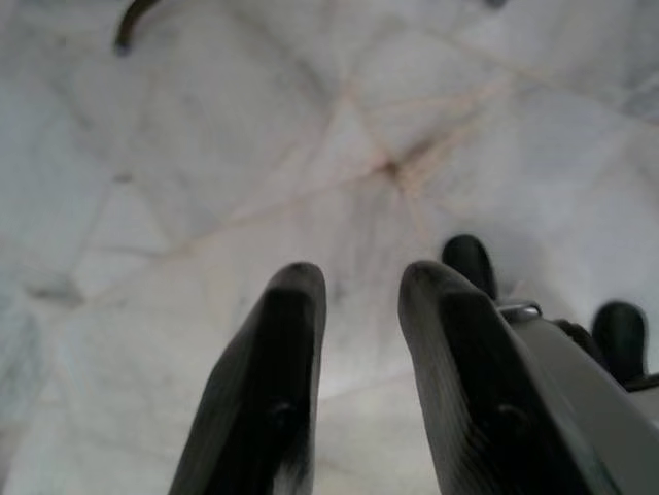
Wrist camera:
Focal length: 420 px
From this vantage point, how far off is the point at (298, 116)? Answer in mm. Reply in plain English.
From the lens, the point at (298, 116) is about 687 millimeters away.
What's the as-the-crow-flies distance from the point at (298, 116) to the point at (562, 238)? Answer in mm. Reply in plain English.
The 3D distance between the point at (298, 116) and the point at (562, 238) comes to 454 millimeters.
Quick one: depth of the point at (562, 238)? Answer in mm. Reply in plain English.
The point at (562, 238) sits 623 millimeters from the camera.
How far is the point at (620, 264) from me, looking through this camera? Answer in mm. Reply in plain English.
The range from the camera to the point at (620, 264) is 610 millimeters.
Along the viewing direction, how far away is the point at (446, 206)? Answer in mm. Reply in plain English.
The image puts the point at (446, 206) at a depth of 649 millimeters.
Along the viewing direction, how far away is the point at (445, 80)? Answer in mm. Reply in plain English.
From where the picture was taken, the point at (445, 80) is about 652 millimeters away.
I'd like to know how much farther the point at (117, 177) is than the point at (366, 236) from where the camera is. Answer in mm. Reply in plain English.
Along the optical axis, the point at (117, 177) is offset behind the point at (366, 236) by 130 millimeters.
